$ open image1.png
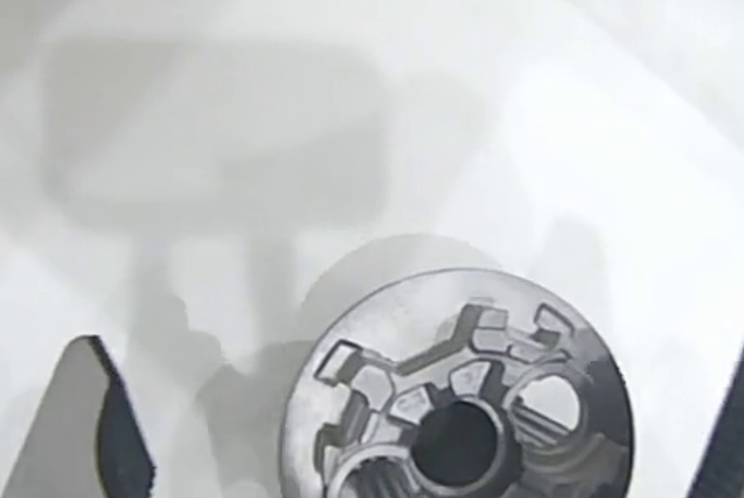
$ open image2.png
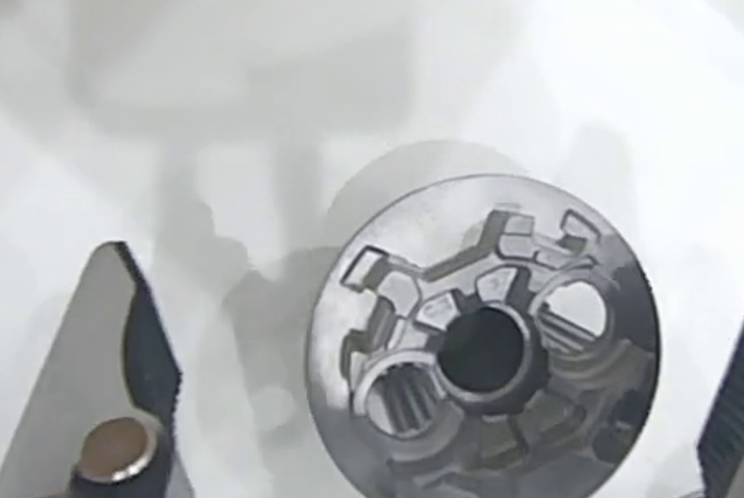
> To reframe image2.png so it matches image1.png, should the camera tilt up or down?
up
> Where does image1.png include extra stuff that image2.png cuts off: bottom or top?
top
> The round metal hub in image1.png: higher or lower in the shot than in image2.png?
lower
